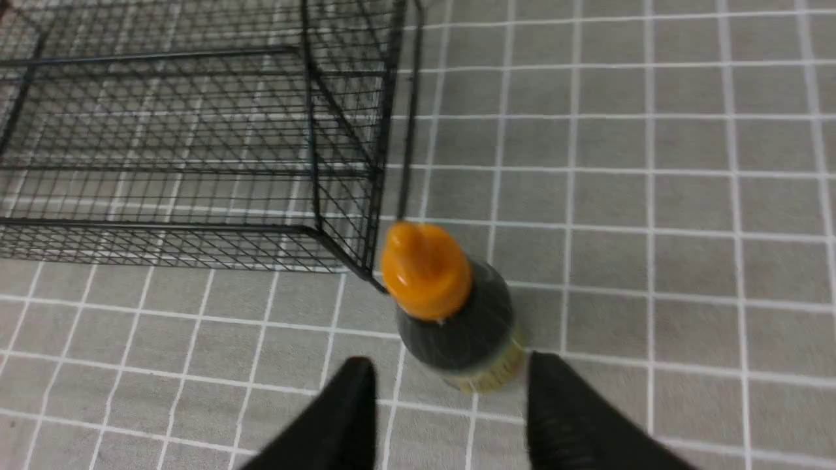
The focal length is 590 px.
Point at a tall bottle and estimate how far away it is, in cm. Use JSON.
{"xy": [448, 289], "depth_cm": 21.6}
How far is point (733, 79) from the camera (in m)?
0.396
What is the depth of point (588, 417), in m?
0.088
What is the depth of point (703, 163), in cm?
37.9
